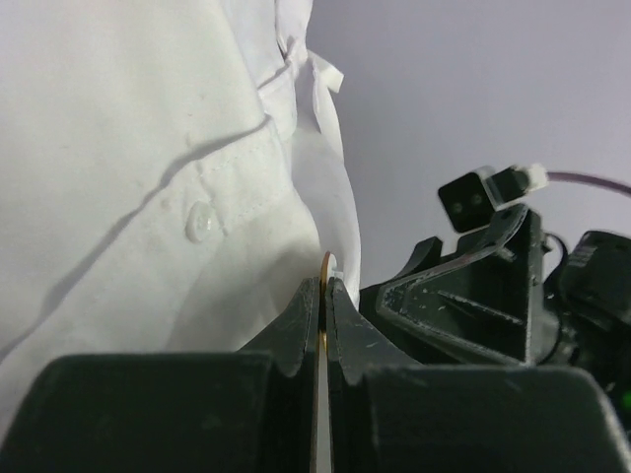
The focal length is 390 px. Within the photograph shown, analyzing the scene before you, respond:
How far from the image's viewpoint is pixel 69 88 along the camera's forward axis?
0.063 m

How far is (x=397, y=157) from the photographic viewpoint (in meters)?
0.403

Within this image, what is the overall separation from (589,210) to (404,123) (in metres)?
0.234

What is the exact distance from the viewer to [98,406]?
31mm

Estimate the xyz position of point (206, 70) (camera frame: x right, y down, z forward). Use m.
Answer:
(-0.031, -0.046, 0.105)

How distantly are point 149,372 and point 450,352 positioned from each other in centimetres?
19.2

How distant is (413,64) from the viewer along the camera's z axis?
348 millimetres

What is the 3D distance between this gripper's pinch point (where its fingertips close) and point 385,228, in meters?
0.323

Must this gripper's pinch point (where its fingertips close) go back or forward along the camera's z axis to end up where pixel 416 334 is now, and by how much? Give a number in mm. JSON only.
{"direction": "forward", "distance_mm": 48}

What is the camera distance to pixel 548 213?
427mm

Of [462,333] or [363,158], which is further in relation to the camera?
[363,158]

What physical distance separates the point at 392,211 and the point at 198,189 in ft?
1.178

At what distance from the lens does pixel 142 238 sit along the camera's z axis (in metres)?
0.082

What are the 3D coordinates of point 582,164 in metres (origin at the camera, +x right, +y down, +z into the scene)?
(0.271, -0.076, 0.394)

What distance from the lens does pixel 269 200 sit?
141mm

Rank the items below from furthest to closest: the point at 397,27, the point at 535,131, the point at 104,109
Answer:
the point at 535,131
the point at 397,27
the point at 104,109

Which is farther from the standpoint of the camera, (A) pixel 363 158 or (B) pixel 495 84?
(A) pixel 363 158

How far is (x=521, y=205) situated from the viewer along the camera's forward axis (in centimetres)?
23.5

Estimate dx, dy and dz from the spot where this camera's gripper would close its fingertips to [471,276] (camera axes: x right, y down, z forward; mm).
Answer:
(86, 3, 72)

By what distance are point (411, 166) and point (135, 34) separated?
0.356 m

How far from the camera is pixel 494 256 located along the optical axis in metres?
0.229

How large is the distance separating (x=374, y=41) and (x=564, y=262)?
9.41 inches

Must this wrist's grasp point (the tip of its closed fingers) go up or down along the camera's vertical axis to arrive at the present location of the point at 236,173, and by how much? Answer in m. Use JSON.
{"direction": "up", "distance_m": 0.039}

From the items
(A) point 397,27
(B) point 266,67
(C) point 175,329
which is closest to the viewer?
(C) point 175,329

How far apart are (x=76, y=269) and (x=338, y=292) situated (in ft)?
0.249

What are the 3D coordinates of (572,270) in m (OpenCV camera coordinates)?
(0.178, 0.024, 0.269)
